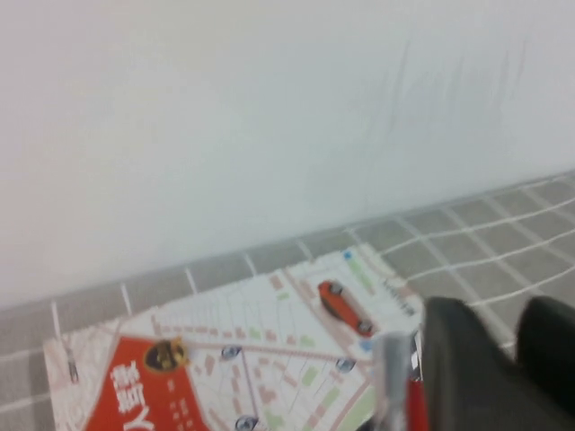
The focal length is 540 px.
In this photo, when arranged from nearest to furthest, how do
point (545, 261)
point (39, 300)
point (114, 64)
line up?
point (114, 64) < point (39, 300) < point (545, 261)

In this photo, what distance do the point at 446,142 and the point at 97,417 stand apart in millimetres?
356

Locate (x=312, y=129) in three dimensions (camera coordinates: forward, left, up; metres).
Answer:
(0.422, -0.024, 0.073)

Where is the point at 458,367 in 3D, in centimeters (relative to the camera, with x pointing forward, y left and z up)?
(8.1, -2.6, -2.1)

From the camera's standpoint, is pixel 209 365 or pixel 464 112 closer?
pixel 209 365

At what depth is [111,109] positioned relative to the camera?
35.3 cm

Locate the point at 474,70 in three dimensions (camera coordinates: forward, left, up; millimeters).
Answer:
(448, -157, 125)

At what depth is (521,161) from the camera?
1.770ft

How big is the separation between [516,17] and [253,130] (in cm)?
22.7

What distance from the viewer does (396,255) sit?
46.7 cm

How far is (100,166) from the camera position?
374mm

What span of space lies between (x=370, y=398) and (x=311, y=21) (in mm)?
248

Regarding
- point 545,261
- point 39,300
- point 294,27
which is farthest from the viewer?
point 545,261

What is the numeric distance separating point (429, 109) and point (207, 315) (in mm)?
247

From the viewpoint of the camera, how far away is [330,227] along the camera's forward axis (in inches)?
19.50

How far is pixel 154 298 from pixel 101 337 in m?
0.06

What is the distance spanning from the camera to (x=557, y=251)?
0.47 meters

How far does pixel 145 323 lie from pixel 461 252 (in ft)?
0.89

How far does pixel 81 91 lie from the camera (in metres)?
0.34

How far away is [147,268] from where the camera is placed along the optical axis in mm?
443

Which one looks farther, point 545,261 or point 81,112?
point 545,261

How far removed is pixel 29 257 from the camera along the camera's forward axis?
39.4cm

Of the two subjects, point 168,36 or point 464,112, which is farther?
point 464,112
